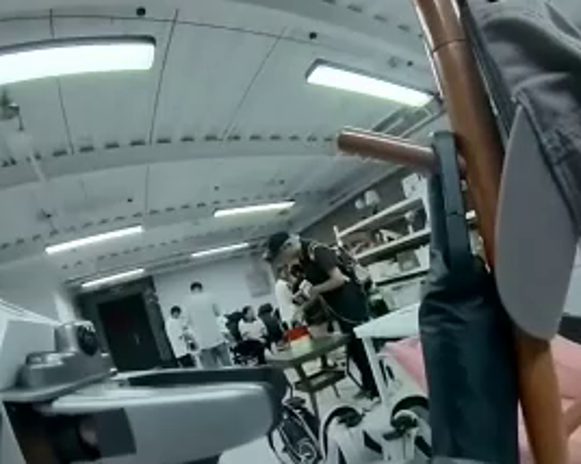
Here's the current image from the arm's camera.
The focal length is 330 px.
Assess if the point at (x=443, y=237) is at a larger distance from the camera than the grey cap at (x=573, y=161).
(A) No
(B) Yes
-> (B)
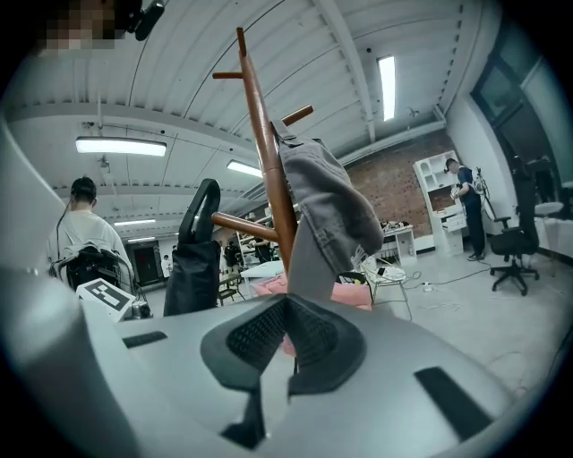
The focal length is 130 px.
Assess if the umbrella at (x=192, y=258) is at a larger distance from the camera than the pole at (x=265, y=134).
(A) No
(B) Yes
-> (A)
